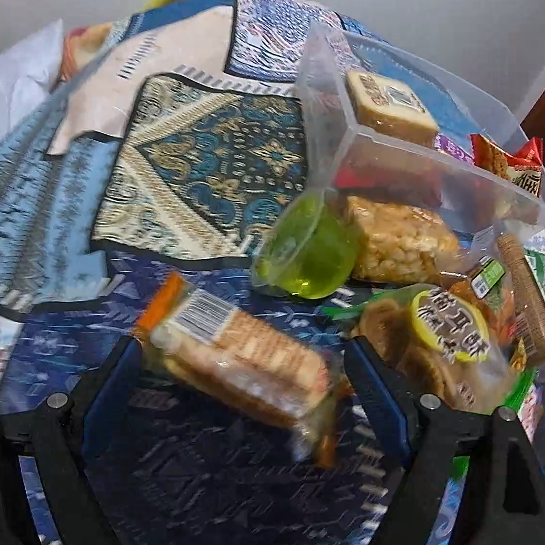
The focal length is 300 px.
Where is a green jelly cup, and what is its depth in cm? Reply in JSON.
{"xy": [306, 252], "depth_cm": 13.0}
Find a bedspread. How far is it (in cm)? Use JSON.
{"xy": [206, 165], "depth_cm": 20.1}
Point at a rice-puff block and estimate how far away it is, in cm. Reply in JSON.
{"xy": [399, 242], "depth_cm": 14.1}
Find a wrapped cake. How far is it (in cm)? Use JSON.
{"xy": [389, 107], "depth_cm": 14.6}
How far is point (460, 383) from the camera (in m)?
0.086
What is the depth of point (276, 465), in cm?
10.7
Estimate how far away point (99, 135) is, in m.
0.196
